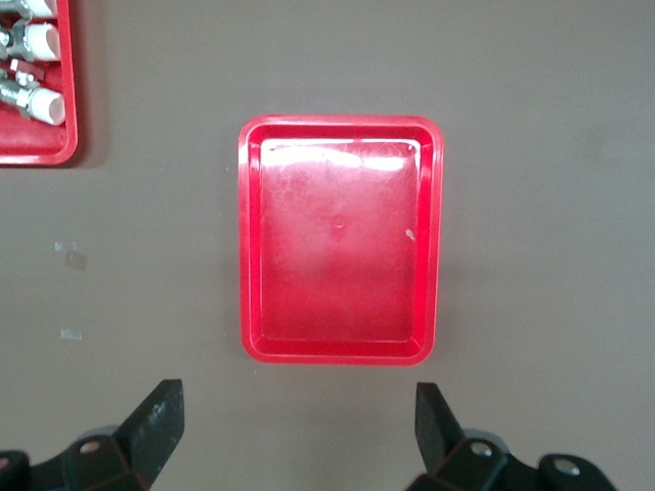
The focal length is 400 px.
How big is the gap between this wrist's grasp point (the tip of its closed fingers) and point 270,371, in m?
0.443

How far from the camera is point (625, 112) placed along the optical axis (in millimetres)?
525

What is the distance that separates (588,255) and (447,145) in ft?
0.827

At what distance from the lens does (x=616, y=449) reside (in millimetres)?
583

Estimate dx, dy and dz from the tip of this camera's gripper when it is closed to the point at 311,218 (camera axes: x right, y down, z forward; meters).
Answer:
(-0.015, -0.100, 0.388)

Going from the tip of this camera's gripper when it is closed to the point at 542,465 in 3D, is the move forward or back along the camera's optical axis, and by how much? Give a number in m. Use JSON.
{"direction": "back", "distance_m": 0.065}

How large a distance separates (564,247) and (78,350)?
72.1cm

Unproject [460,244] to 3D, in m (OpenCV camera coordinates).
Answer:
(0.181, -0.003, 0.552)

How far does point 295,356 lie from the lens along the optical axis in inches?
21.66

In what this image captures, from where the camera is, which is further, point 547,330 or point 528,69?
point 547,330

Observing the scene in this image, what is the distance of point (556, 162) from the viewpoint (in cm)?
53.5

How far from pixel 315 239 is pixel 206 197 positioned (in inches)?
6.46

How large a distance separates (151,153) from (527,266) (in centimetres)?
54.8

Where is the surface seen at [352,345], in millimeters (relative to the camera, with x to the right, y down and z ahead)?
(32, 141, 568)

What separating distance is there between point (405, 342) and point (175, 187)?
39.3 centimetres

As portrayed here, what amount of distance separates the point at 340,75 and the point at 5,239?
533mm

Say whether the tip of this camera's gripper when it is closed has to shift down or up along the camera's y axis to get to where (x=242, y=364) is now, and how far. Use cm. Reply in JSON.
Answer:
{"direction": "down", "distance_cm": 11.4}

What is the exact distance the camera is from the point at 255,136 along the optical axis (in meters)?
0.519

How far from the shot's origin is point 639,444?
22.90 inches

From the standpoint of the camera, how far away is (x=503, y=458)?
0.333 feet

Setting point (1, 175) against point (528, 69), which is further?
point (1, 175)

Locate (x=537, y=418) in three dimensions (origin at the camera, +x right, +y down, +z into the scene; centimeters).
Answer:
(30.8, 25.5, 58.1)

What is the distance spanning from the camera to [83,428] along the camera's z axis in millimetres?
601

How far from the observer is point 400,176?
1.774 feet
